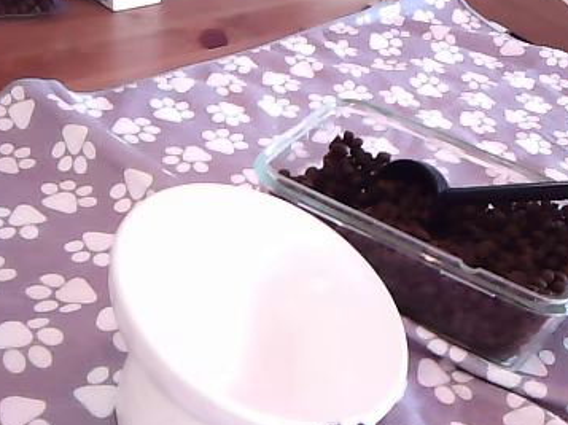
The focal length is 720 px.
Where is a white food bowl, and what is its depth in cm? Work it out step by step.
Position in the image: (255, 330)
Opposite edges: (114, 412), (352, 247)
Span in pixels = √((352 − 114)² + (412 − 247)²) = 290 px
True span ≈ 13.2 cm
Depth = focal length × true span / span in pixels = 720 × 13.2 / 290 = 32.8 cm
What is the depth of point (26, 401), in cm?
32.0
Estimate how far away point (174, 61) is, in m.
0.59
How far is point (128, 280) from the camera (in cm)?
26.1
